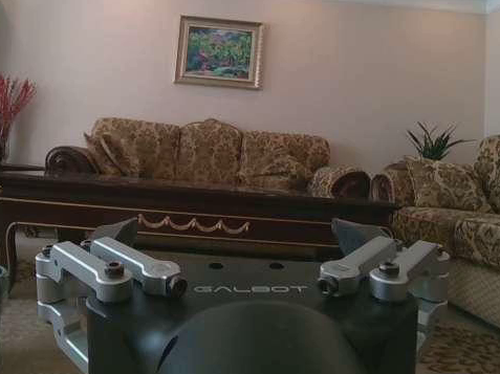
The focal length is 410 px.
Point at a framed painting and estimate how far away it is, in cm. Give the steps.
Location: (219, 51)
Edge pixels: (178, 48), (261, 56)
Apparent size = √((261 - 178)² + (56 - 48)²) = 83 px
Physical size ≈ 75.7 cm
Distance = focal length · physical size / apparent size = 410 · 75.7 / 83 = 373.9 cm
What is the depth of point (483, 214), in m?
2.043
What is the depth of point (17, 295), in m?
1.650
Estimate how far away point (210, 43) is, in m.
3.763
